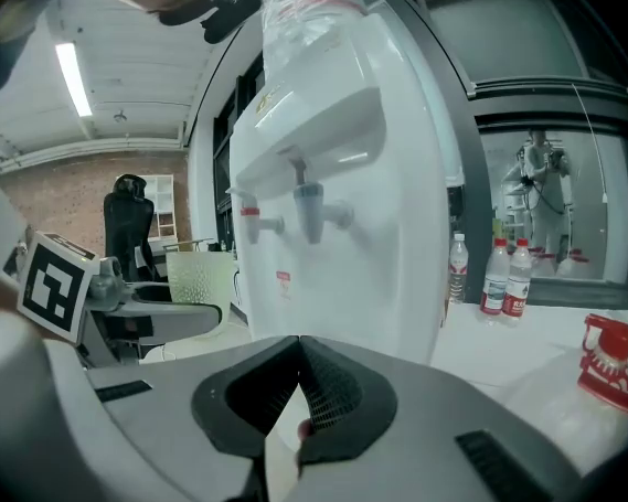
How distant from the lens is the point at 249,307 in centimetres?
29.5

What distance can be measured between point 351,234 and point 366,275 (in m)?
0.042

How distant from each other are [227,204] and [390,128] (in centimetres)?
216.7

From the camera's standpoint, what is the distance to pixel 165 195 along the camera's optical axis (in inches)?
87.17

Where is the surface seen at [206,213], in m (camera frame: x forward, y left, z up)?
(2.073, 1.514, 0.547)

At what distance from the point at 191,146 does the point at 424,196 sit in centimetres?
351.1

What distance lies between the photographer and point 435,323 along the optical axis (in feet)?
0.327

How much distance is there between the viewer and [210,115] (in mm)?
1888

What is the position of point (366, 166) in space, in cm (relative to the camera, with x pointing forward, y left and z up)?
(13.8, -4.8, 7.6)

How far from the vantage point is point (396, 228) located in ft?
0.421

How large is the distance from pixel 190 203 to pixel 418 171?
331.6 cm

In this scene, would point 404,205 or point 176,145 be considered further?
point 176,145

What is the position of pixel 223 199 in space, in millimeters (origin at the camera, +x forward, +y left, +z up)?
(2066, 1243, 731)

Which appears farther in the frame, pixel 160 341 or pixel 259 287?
pixel 259 287

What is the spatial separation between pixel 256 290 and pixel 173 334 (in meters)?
0.196

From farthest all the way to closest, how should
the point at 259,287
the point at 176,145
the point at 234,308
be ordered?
the point at 176,145 → the point at 234,308 → the point at 259,287

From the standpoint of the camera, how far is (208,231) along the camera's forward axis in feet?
6.890

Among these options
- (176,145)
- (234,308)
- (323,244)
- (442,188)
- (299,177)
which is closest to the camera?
(442,188)

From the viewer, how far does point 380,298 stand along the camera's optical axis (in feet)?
0.486

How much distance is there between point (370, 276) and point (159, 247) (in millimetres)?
3425

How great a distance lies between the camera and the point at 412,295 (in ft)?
0.359

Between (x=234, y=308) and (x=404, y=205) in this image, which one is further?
(x=234, y=308)

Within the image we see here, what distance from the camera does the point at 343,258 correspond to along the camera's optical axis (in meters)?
0.173
